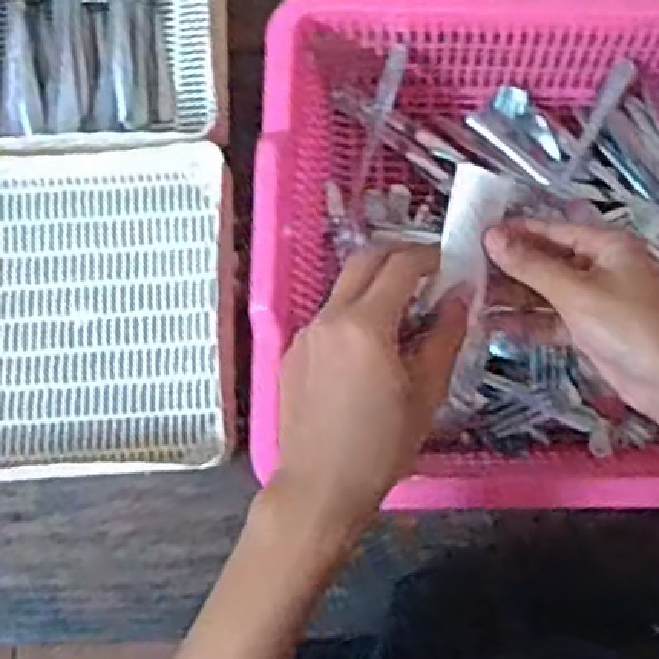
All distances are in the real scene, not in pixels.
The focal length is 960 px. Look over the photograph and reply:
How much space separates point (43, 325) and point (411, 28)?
1.066ft

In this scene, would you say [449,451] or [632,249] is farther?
[449,451]

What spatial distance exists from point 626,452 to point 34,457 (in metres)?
0.384

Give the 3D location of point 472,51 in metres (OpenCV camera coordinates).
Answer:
(0.097, -0.187, 0.620)

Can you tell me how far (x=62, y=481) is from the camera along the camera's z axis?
0.673m

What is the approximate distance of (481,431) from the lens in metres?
0.617

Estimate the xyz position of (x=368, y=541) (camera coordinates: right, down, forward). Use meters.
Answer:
(0.028, 0.134, 0.647)

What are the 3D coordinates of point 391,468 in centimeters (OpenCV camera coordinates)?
(2.7, 5.7, 41.4)

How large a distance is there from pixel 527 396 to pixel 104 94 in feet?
1.194

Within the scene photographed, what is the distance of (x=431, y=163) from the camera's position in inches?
25.83

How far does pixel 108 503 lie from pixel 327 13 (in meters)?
0.353

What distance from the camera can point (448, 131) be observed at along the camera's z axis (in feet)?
2.157

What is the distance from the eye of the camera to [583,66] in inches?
24.91

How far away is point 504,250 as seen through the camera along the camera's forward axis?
1.484 feet

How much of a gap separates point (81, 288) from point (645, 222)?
1.290 ft

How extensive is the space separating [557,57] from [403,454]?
0.338m

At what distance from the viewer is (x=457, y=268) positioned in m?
0.449

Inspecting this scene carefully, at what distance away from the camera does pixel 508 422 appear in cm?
61.9

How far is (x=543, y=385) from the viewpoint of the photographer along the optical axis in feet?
1.998
